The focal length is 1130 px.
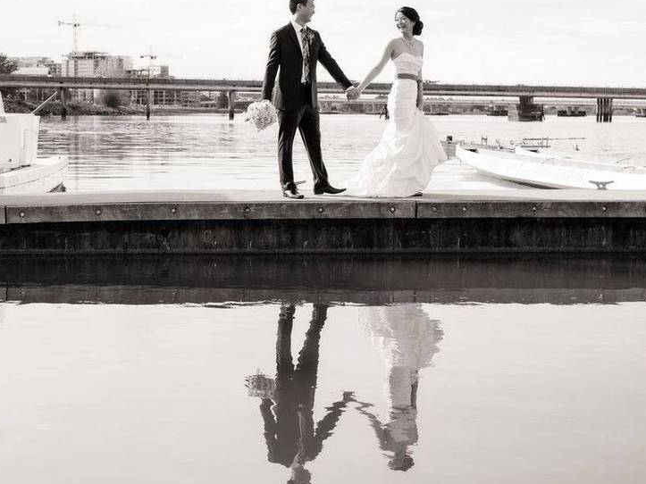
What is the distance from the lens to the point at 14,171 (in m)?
15.9

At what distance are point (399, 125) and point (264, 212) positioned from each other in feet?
5.54

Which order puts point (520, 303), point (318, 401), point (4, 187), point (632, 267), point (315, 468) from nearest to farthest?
point (315, 468) → point (318, 401) → point (520, 303) → point (632, 267) → point (4, 187)

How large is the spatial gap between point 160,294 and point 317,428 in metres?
4.14

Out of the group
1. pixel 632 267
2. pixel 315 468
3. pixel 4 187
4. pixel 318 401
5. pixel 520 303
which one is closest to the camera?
pixel 315 468

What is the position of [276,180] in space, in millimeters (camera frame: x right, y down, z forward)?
(-1072, -1412, 26014)

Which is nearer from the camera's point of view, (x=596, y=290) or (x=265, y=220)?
(x=596, y=290)

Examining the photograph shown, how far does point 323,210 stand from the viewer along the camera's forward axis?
11.4m

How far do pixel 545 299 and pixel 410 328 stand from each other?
177 cm

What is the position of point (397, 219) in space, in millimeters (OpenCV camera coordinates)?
(766, -236, 11703)

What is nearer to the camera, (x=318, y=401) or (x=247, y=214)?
(x=318, y=401)

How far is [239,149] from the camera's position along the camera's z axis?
4945cm

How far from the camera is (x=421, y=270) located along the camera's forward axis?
1078 cm

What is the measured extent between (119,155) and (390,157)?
3042 centimetres

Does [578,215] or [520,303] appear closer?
[520,303]

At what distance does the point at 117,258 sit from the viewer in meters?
11.4

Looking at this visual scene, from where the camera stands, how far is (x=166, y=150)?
46.8 metres

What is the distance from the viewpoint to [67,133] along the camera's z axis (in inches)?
2926

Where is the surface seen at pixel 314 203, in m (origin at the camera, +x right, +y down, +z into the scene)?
(-0.09, -0.39, 11.29)

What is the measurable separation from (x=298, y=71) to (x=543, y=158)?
15.6 m

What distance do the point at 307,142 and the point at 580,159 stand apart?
15177 millimetres

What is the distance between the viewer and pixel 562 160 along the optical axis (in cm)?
2497

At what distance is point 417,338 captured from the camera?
7.42 meters
